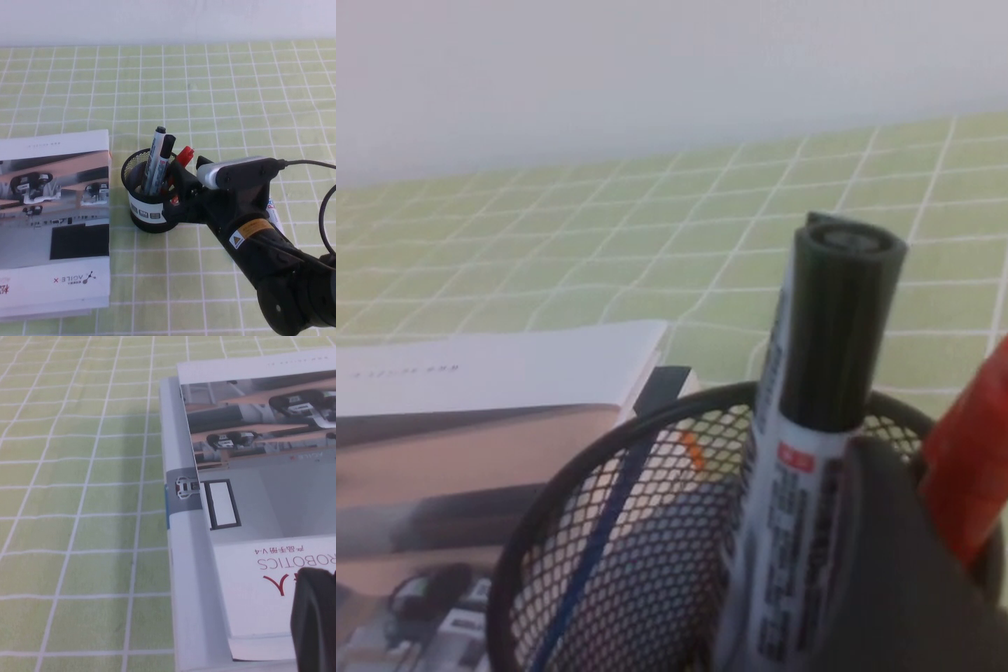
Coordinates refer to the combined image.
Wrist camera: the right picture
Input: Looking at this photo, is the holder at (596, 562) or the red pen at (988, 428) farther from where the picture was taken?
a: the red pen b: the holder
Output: b
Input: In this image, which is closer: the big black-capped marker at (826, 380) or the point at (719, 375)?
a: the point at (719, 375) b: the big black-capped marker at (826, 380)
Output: b
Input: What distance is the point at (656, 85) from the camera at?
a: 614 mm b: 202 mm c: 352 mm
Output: a
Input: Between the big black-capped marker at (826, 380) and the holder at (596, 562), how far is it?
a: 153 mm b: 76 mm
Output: b
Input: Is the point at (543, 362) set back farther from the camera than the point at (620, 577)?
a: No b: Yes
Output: b
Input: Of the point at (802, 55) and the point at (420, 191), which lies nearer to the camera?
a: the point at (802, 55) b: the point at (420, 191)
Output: a
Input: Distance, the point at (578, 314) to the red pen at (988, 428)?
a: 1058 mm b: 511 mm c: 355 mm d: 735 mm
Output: c
